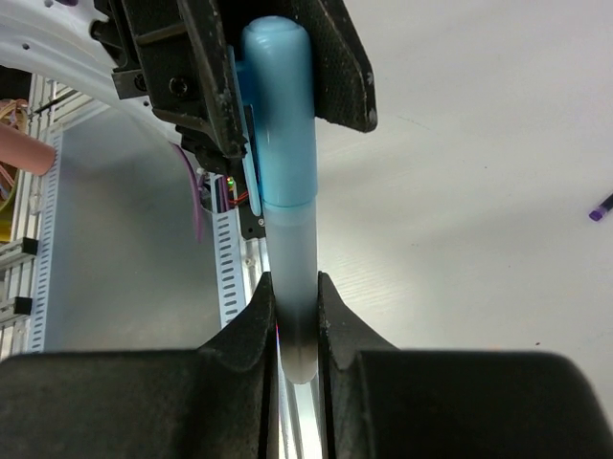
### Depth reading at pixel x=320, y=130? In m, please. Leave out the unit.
0.503

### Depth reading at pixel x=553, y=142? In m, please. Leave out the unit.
0.383

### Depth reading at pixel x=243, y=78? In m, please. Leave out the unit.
0.077

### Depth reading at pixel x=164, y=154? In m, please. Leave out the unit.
0.609

